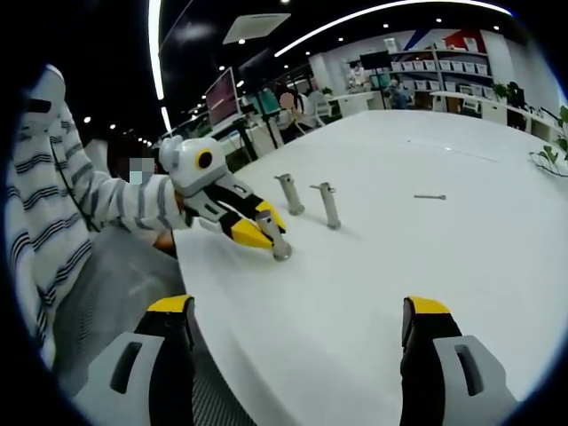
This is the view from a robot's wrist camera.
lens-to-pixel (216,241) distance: 32 cm.
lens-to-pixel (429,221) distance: 19 cm.
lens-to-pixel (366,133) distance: 55 cm.
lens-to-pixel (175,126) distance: 413 cm.
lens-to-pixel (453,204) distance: 20 cm.
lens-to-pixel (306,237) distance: 25 cm.
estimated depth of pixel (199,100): 404 cm.
